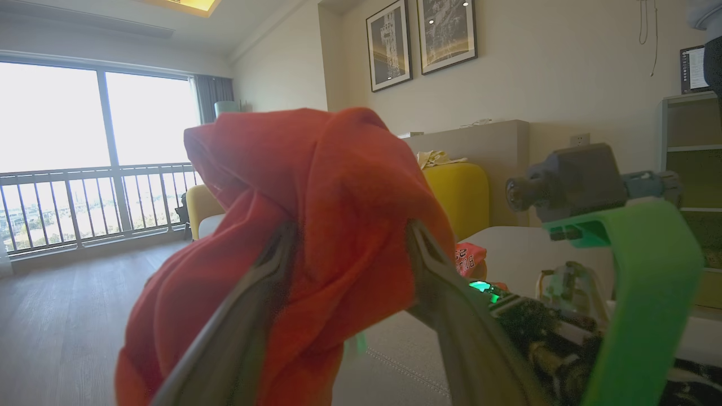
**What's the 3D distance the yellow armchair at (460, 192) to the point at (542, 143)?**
Around 2.1 ft.

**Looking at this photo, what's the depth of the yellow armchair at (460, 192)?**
Around 4.3 ft.

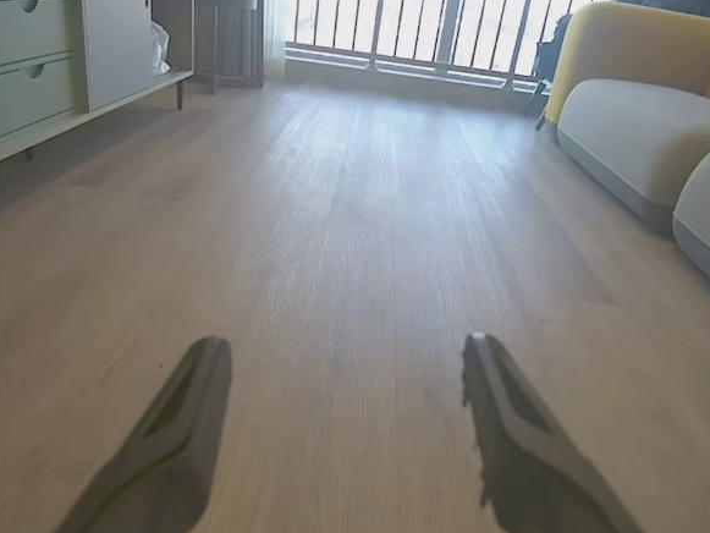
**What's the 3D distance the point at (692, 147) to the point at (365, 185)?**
Around 3.1 ft.

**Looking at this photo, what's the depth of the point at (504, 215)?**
Around 5.9 ft.

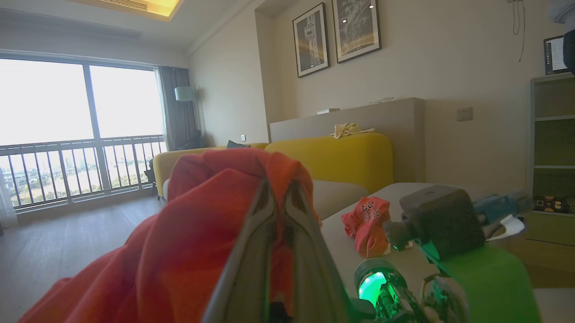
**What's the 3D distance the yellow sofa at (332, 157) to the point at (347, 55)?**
Around 3.3 ft.

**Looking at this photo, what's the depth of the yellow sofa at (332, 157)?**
Around 4.9 ft.

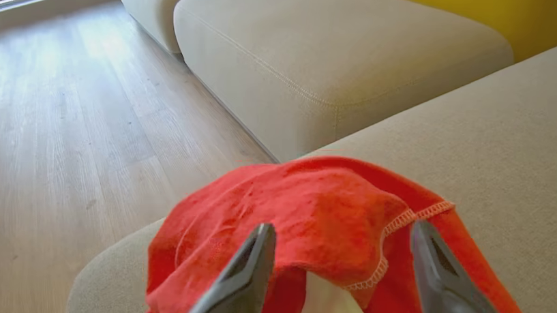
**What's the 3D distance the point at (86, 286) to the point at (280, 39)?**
Around 2.0 ft.

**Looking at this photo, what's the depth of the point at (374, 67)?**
Around 2.0 ft.

